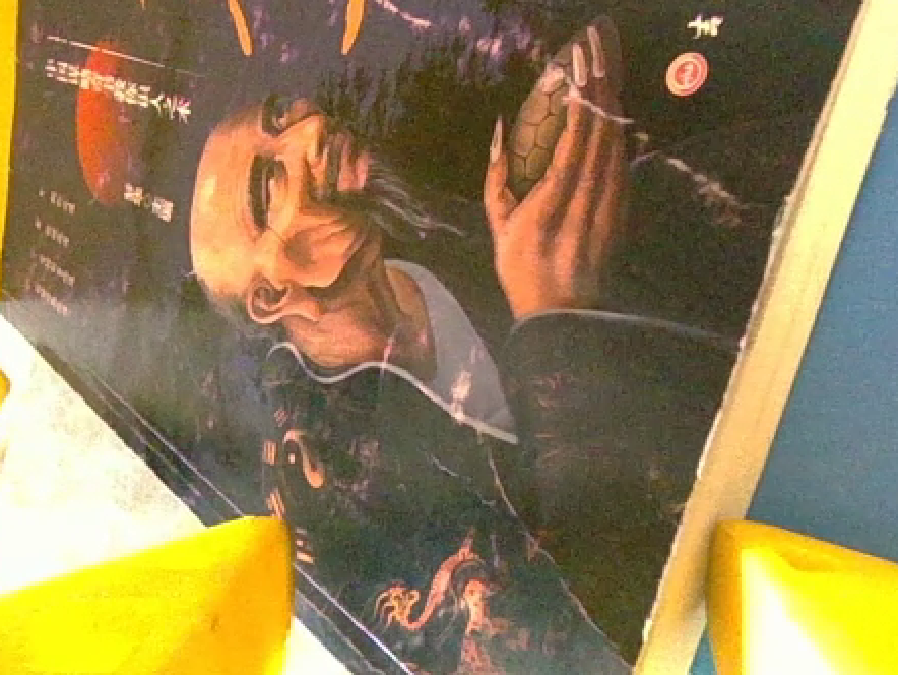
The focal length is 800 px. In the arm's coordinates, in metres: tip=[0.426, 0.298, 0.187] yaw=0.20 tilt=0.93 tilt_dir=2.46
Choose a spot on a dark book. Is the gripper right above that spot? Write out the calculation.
Dark book: pixel (431, 183)
Spot straight below the gripper: (532, 551)
Gap right in the picture ≈ -0.014 m
Gap up in the picture ≈ 0.050 m
Picture right, in the arm's axes = (cos(yaw), sin(yaw)) = (cos(0.20), sin(0.20)) = (0.980, 0.199)
Picture up, in the arm's axes = (-sin(yaw), cos(yaw)) = (-0.199, 0.980)
Move = gap right × picture right + gap up × picture up = -0.014 × (0.980, 0.199) + 0.050 × (-0.199, 0.980) = (-0.024, 0.046) m
New position = tip + move = (0.426, 0.298) + (-0.024, 0.046) = (0.402, 0.344) m
Length of the move = √((-0.024)² + 0.046²) = 0.052 m
Lined up (within 0.02 m)? 0.052 ≥ 0.02, so no
